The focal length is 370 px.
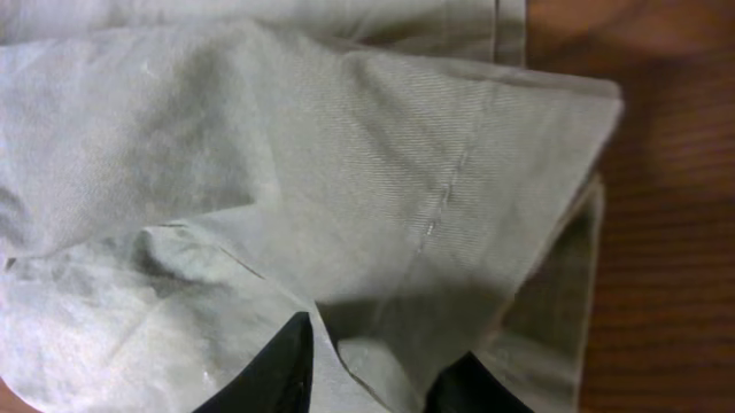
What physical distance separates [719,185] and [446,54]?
93mm

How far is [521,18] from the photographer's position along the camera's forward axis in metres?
0.130

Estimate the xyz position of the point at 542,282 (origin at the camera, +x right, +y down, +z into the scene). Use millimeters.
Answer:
(54, 24, 112)

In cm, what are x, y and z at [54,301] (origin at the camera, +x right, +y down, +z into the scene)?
(-14.9, 4.7, 17.8)

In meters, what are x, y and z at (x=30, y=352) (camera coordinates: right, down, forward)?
(-0.163, 0.073, 0.181)

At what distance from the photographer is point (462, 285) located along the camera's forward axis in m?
0.112

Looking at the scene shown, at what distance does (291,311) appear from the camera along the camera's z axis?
13.9cm

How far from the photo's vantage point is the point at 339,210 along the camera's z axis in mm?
124

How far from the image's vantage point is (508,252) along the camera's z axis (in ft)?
0.355

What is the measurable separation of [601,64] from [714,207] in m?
0.052

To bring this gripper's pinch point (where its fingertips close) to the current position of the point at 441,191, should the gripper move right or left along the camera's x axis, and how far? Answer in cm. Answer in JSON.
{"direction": "right", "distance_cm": 2.3}

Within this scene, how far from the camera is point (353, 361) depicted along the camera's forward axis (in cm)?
12.6

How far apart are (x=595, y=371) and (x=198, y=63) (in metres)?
0.163

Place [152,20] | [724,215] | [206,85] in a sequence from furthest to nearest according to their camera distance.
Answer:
[152,20] > [206,85] > [724,215]

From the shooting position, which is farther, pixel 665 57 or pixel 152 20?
pixel 152 20

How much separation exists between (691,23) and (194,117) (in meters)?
0.163

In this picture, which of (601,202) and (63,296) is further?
(63,296)

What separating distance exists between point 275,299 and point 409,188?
6.9cm

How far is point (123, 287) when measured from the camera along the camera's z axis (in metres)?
0.165

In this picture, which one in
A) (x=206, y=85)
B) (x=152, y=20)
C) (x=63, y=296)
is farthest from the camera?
(x=152, y=20)

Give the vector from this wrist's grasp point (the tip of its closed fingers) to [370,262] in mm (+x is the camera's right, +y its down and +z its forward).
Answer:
(2, -16, 26)

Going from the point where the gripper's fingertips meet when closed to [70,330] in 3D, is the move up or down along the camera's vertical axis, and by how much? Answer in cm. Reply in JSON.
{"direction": "down", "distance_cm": 2.4}

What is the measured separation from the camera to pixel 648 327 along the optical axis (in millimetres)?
100

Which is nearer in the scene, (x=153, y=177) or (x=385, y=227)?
(x=385, y=227)

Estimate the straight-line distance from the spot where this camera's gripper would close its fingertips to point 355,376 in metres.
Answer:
0.040

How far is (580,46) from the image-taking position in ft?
0.396

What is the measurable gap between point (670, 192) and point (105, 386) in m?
0.228
